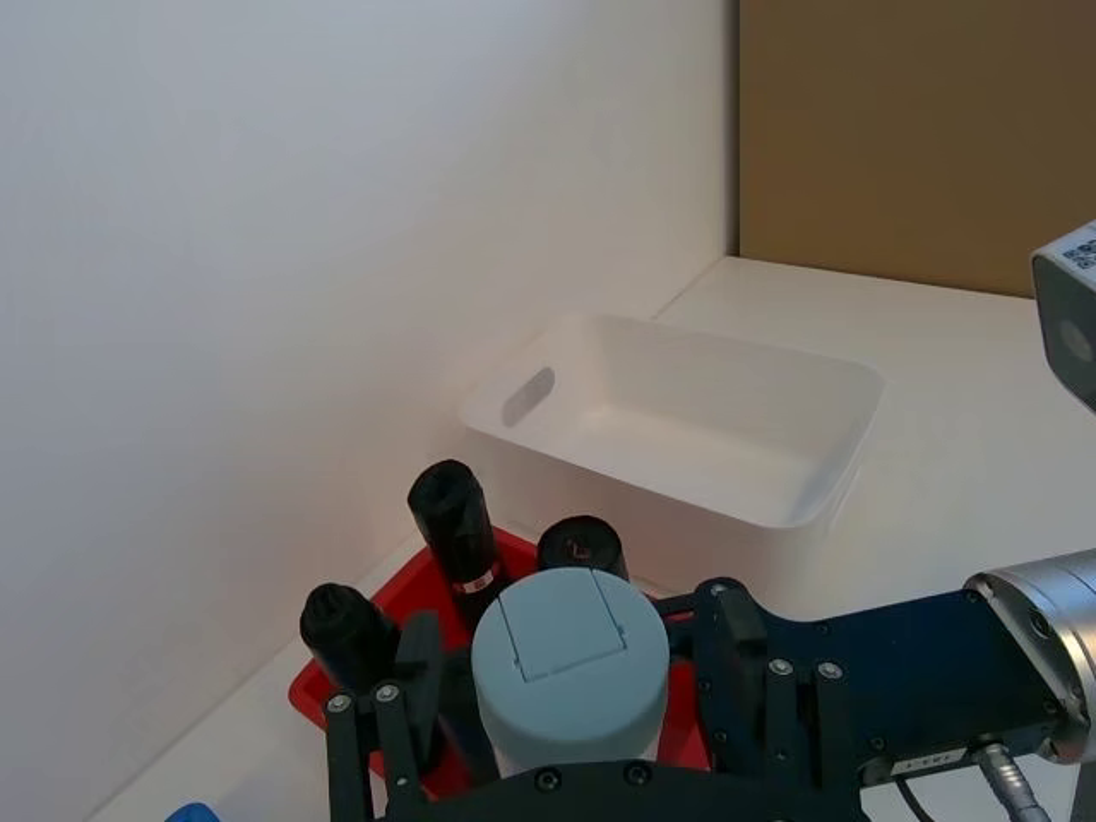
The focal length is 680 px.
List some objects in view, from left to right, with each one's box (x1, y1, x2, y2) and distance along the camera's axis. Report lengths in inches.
- red plastic tray: [289, 529, 707, 796]; 19.3 in
- black bottle: [300, 582, 401, 694]; 13.8 in
- black bottle: [408, 459, 510, 634]; 15.9 in
- white plastic bin: [462, 317, 884, 591]; 24.9 in
- black bottle: [538, 515, 628, 581]; 14.1 in
- brown cardboard panel: [740, 0, 1096, 295]; 29.8 in

